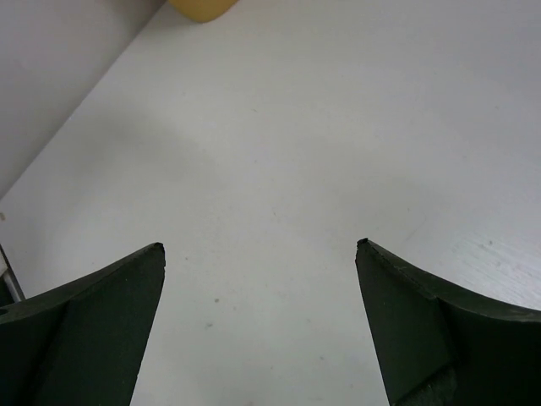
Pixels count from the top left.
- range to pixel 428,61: 37.3 centimeters
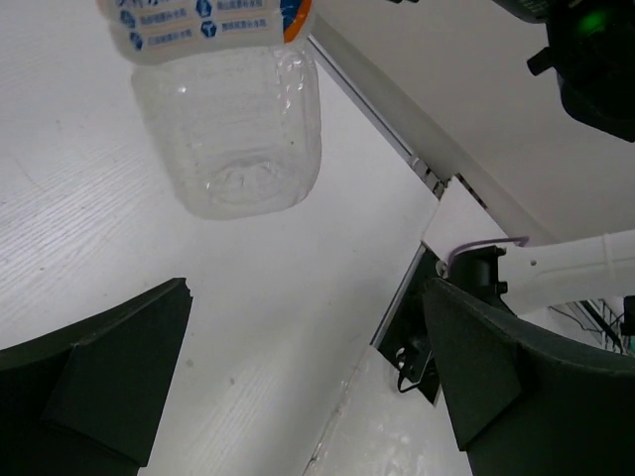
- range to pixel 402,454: 45.2 centimeters
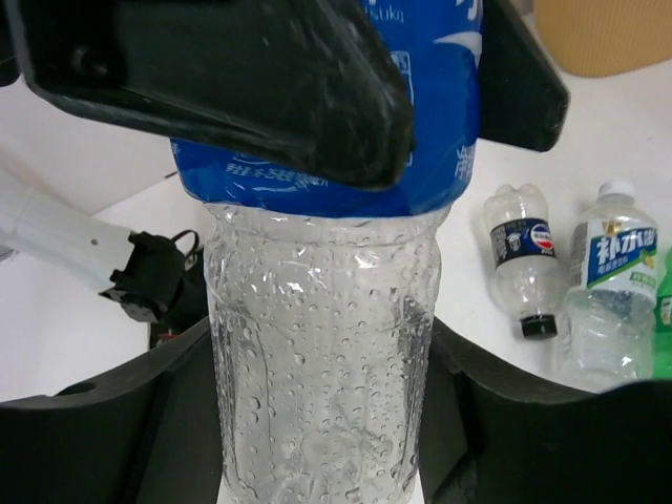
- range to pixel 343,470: 10.2 centimeters
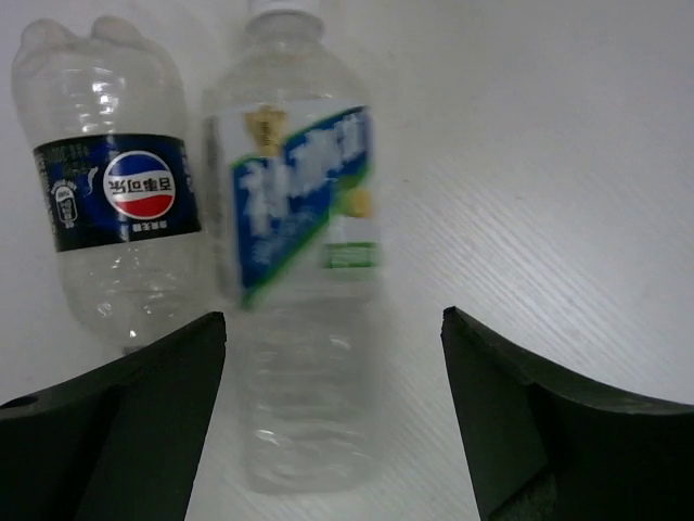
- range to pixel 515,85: 20.9 centimeters
